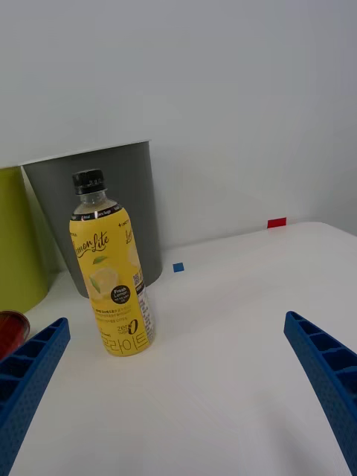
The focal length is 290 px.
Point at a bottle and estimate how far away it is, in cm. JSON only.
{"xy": [103, 240], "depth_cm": 28.4}
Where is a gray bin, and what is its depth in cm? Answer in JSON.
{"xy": [128, 175], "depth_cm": 41.7}
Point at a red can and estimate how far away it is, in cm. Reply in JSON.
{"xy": [14, 329], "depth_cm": 35.8}
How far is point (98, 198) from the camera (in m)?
0.290
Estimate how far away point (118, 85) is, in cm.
51.7
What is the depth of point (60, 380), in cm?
31.3
